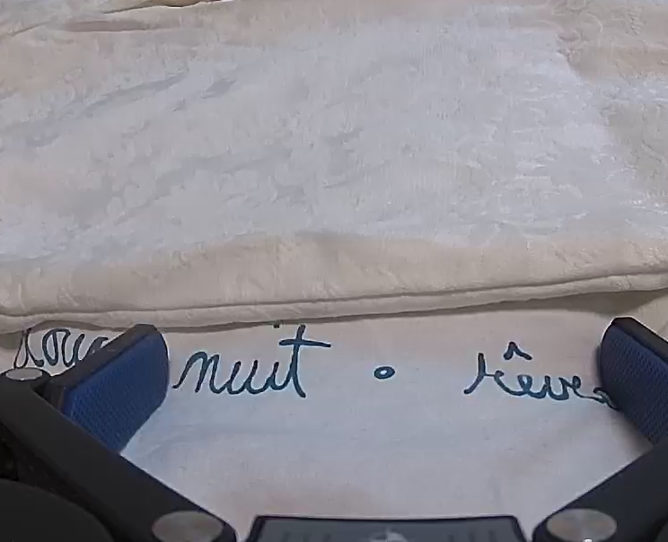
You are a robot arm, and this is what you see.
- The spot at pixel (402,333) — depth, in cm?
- Roughly 15.7 cm from the viewpoint.
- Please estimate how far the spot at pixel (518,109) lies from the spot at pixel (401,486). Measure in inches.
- I get 5.4 in.
